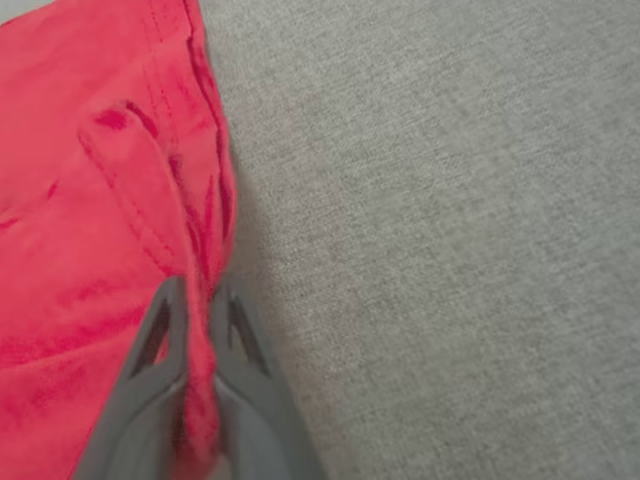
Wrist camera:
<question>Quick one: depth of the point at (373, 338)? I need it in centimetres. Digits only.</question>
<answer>12.7</answer>
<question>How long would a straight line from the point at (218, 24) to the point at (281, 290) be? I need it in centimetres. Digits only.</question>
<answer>12.0</answer>
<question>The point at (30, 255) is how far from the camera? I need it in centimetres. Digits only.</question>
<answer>15.4</answer>
